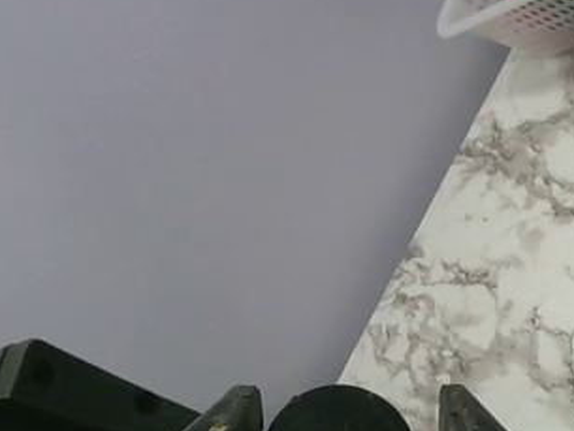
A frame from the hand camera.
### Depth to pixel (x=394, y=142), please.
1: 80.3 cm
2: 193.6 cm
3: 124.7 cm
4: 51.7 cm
1

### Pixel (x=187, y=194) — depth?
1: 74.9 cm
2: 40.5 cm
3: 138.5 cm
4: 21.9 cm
1

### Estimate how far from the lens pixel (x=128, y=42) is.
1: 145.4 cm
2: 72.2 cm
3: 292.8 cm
2

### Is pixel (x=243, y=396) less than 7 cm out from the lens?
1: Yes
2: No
2

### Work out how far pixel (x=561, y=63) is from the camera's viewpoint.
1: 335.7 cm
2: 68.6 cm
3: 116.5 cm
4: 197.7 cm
2

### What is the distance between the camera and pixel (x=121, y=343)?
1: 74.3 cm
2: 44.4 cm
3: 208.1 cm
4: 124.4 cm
1

